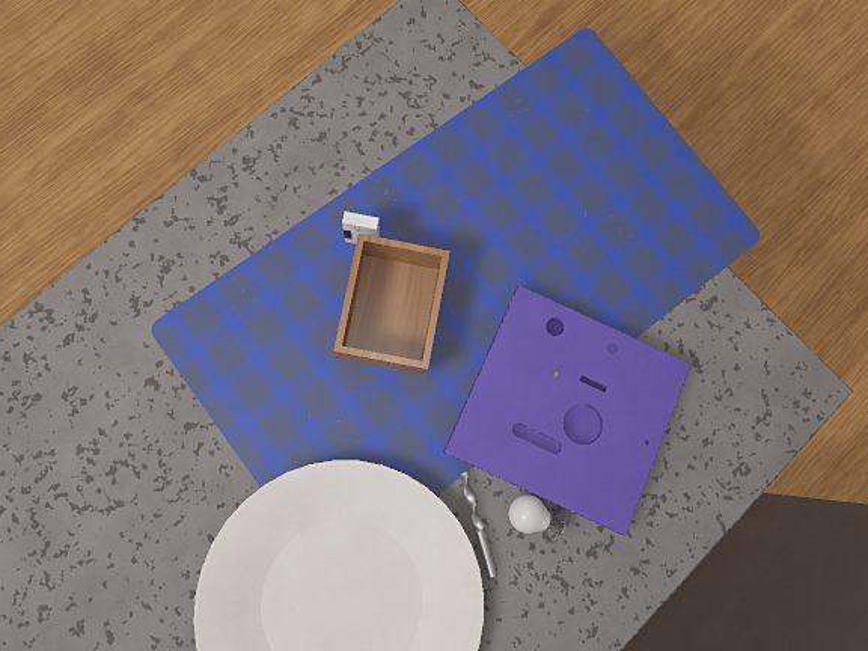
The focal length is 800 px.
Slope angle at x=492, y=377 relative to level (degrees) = 0°
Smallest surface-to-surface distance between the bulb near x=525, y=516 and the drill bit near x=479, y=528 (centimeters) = 2 cm
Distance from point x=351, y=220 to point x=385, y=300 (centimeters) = 8 cm
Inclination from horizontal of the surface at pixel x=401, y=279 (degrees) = 0°
